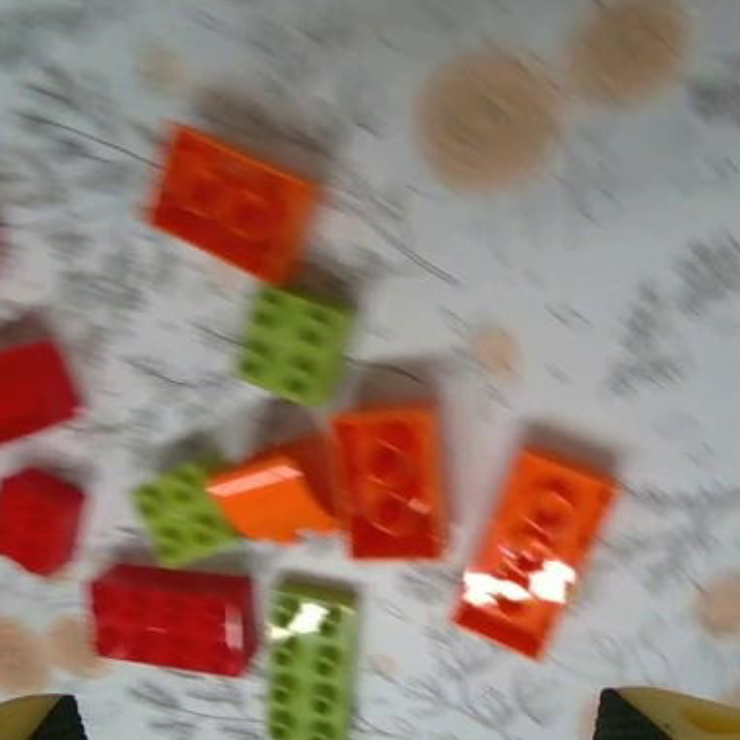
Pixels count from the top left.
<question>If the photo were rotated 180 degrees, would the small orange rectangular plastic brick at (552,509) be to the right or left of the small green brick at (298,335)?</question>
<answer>left</answer>
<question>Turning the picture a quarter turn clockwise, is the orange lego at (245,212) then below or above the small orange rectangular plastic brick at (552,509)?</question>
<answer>above</answer>
